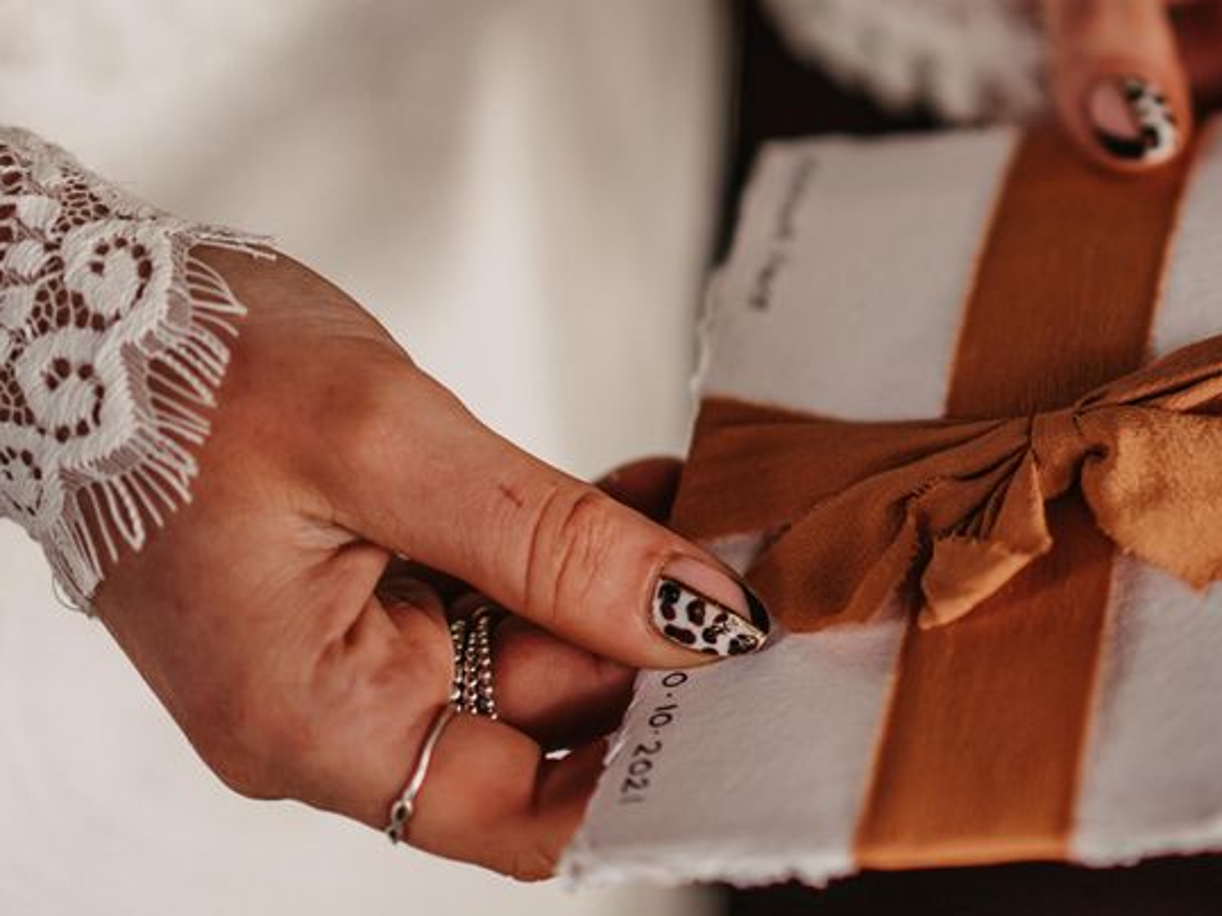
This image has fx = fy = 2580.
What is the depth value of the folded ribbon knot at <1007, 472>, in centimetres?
38.4 centimetres
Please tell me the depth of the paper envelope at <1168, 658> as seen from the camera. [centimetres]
36.1 centimetres
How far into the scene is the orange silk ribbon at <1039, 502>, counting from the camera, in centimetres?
37.5 centimetres
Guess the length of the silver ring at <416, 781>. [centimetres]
2.1 centimetres
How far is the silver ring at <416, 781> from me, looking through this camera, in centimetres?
37.3 centimetres
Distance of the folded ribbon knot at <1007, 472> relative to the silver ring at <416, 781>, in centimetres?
9.8 centimetres
